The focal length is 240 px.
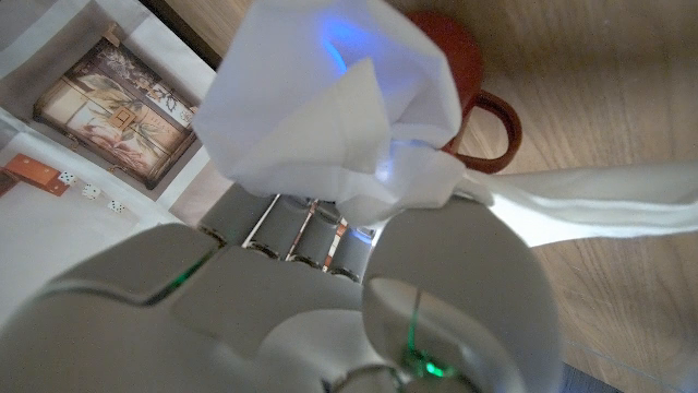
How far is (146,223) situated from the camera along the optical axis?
0.32 meters

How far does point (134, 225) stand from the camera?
1.046ft

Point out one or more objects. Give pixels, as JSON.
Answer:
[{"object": "red mug", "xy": [470, 81]}]

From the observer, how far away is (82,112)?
28.1 cm

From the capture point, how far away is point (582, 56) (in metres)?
0.12

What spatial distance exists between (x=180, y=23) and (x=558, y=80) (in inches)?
16.81

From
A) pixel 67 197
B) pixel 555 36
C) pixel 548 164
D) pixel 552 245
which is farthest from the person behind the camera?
pixel 67 197

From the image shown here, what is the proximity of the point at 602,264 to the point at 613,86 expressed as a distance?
0.20 meters

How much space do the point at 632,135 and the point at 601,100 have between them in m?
0.03

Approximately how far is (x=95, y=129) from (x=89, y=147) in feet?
0.07

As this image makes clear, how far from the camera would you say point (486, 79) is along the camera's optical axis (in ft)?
0.52

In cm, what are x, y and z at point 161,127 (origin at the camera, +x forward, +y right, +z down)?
(32.2, -24.3, -9.2)

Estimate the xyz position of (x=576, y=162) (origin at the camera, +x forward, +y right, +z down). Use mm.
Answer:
(170, 163, -26)

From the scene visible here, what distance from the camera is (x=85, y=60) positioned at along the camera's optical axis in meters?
0.28

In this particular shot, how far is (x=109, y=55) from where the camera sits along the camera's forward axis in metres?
0.28

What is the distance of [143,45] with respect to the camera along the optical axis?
0.30 meters

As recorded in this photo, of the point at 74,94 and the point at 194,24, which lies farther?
the point at 194,24

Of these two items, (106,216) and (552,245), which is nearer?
(552,245)
